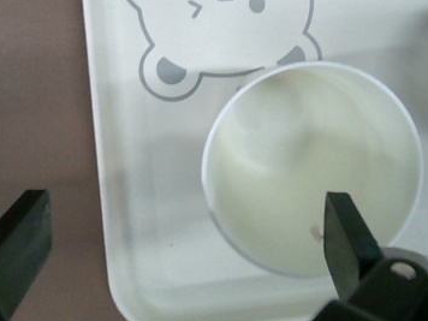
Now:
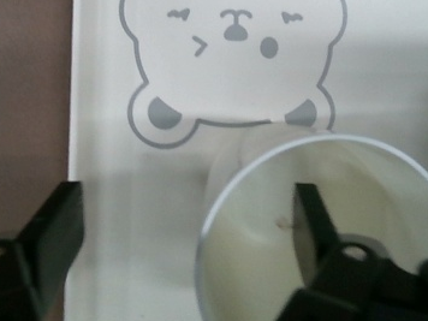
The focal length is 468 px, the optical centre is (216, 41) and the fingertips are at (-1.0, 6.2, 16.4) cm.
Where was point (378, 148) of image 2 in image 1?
[353, 77]
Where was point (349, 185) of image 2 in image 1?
[335, 116]
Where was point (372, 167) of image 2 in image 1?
[353, 97]
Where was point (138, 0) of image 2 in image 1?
out of view
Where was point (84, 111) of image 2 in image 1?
[102, 74]
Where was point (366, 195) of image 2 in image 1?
[351, 121]
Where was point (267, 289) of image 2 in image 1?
[274, 204]
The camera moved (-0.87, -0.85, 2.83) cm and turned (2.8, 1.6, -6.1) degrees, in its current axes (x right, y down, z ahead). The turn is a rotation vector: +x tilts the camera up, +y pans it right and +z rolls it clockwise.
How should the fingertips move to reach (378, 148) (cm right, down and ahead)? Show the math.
In image 1: (353, 77)
Lens distortion: small
With the camera's turn undone = (353, 77) rotated by (-2.8, -1.6, 6.1) degrees = (334, 113)
Parallax in x = 334 - 378 = -44 px
Pixels from centre = 334 - 216 = 118 px
Depth = (focal length × move right - pixels from centre × move ahead) / parallax = (468 × (-0.87) - 118 × 2.83) / (-44) = (-407.16 - 333.94) / (-44) = -741.1 / (-44) = 16.8 cm
Right of the camera = (x - centre x) × depth / focal length = (378 - 216) × 16.8 / 468 = 5.8 cm
Down from the camera = (y - centre y) × depth / focal length = (148 - 41) × 16.8 / 468 = 3.8 cm
Offset = (right, down, depth) - fingertips = (5.8, 3.8, 16.8) - (-1.0, 6.2, 16.4) = (6.8, -2.4, 0.4) cm
Would closing now pinch that exact spot? no
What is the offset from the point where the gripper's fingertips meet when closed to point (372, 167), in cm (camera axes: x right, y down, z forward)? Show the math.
In image 1: (353, 97)
Lens distortion: small
With the camera's turn undone = (353, 97) rotated by (-2.8, -1.6, 6.1) degrees = (332, 133)
Parallax in x = 332 - 372 = -40 px
Pixels from centre = 332 - 216 = 116 px
Depth = (focal length × move right - pixels from centre × move ahead) / parallax = (468 × (-0.87) - 116 × 2.83) / (-40) = (-407.16 - 328.28) / (-40) = -735.44 / (-40) = 18.4 cm
Right of the camera = (x - centre x) × depth / focal length = (372 - 216) × 18.4 / 468 = 6.1 cm
Down from the camera = (y - centre y) × depth / focal length = (167 - 41) × 18.4 / 468 = 5.0 cm
Offset = (right, down, depth) - fingertips = (6.1, 5.0, 18.4) - (-1.0, 6.2, 16.4) = (7.1, -1.2, 2.0) cm
Would closing now pinch that exact spot? no
